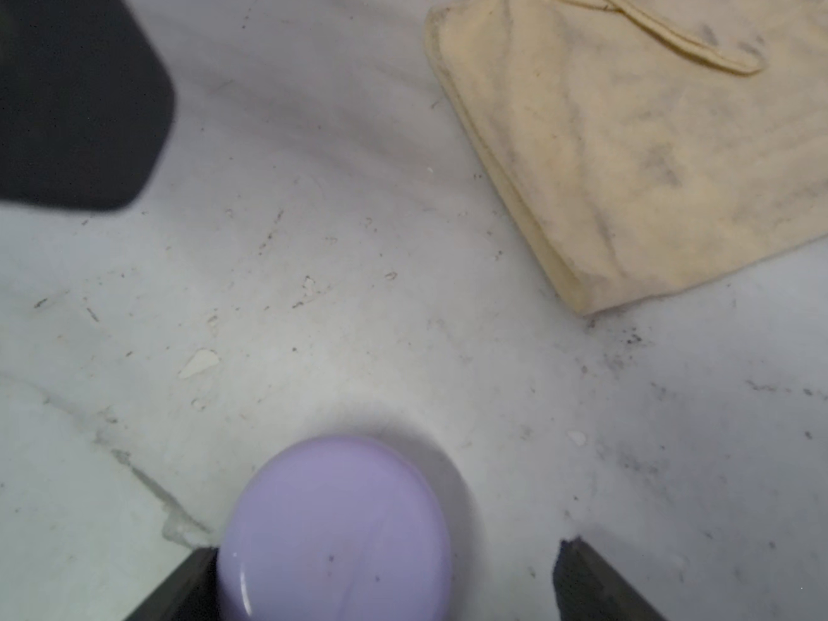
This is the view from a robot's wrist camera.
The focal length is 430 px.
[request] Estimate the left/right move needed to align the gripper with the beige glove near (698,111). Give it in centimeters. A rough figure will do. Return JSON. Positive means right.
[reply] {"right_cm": 12}
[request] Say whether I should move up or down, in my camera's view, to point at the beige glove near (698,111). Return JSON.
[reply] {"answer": "up"}
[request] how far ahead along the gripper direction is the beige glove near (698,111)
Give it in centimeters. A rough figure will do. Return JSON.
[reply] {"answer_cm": 11}
